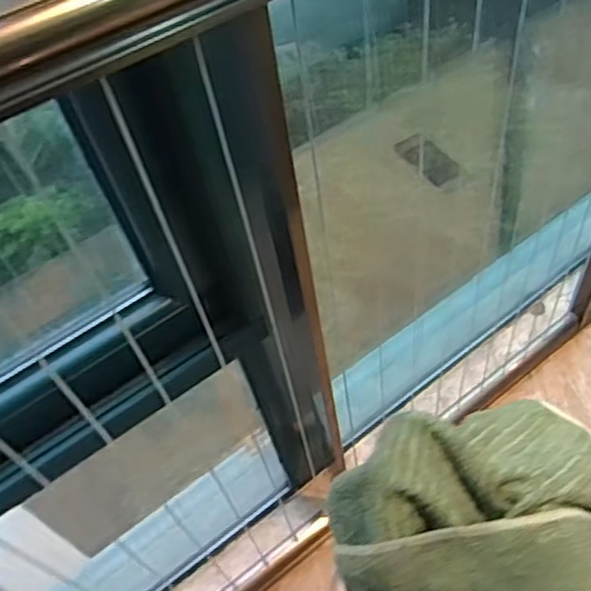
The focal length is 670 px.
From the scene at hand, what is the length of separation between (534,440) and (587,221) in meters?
0.610

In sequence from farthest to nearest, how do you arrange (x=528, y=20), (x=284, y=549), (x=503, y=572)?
1. (x=528, y=20)
2. (x=284, y=549)
3. (x=503, y=572)

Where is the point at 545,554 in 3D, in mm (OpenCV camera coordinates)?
(135, 138, 358)

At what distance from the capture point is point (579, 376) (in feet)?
3.573

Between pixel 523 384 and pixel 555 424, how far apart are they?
70.4 centimetres

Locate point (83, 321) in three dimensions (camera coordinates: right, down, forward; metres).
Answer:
(-0.196, 0.023, 0.660)

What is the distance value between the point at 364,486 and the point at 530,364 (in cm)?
73.4

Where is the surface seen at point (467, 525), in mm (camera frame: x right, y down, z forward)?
(99, 130, 383)

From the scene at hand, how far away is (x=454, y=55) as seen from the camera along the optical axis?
2.080 meters

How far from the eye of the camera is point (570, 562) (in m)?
0.352

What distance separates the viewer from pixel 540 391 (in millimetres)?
1083

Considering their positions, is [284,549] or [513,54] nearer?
[284,549]

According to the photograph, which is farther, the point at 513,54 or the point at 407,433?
the point at 513,54

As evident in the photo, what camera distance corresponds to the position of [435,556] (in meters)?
0.393

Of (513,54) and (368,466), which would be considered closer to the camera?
(368,466)

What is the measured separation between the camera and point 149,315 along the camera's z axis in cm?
65.2

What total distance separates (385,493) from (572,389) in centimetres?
78.1

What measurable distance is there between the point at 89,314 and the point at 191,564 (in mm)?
330

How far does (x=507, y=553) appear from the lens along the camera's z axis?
1.206 ft

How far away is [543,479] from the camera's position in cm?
37.2

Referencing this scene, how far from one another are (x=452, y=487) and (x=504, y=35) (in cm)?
186.4

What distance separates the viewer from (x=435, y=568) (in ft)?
1.300

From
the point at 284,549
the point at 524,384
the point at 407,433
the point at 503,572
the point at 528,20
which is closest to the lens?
the point at 503,572
